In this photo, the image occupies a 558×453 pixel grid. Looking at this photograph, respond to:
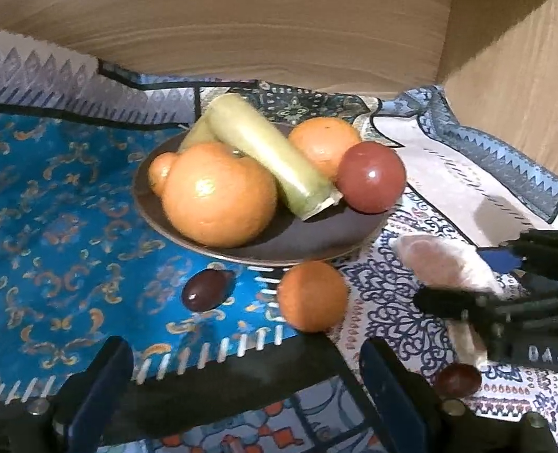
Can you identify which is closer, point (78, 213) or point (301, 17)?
point (78, 213)

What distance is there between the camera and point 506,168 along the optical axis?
0.366 meters

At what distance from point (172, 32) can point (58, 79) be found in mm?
146

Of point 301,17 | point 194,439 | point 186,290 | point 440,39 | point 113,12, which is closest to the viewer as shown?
point 194,439

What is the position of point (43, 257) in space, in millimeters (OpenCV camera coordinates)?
(-153, 17, 169)

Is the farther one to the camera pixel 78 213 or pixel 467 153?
pixel 467 153

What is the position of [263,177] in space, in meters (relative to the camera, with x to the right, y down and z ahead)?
(-0.008, -0.028, 0.180)

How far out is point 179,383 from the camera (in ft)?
0.420

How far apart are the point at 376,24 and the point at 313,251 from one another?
351mm

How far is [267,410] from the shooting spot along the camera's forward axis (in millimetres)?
124

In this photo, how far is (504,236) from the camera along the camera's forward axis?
25.0 cm

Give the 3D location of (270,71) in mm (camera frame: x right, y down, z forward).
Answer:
(-7, -185, 353)

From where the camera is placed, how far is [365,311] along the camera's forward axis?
176 mm

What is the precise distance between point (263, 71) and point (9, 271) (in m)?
0.329

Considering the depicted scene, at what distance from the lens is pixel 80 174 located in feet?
0.746

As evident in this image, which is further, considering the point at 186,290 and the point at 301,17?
the point at 301,17

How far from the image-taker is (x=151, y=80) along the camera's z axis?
29.0 centimetres

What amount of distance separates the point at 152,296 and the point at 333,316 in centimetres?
9.9

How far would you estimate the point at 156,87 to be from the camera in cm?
29.4

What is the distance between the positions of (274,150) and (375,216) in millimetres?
83

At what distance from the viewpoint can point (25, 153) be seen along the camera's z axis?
0.181 m

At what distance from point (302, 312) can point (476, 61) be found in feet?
1.505

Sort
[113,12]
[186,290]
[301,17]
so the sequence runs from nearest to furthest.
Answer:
1. [186,290]
2. [113,12]
3. [301,17]
